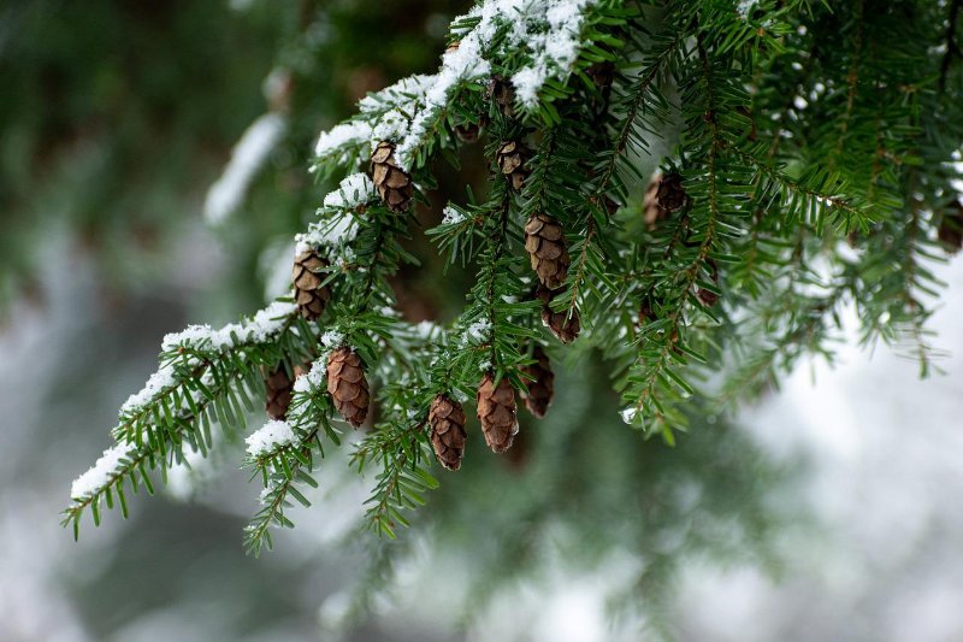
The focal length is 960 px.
From the image, the width of the pine cone at (497, 412) is estimated at 1.0 centimetres.
Measured end to end, the pine cone at (497, 412) is approximately 2.2 centimetres.
From the lens, the pine cone at (497, 412) is about 26.2 centimetres away.
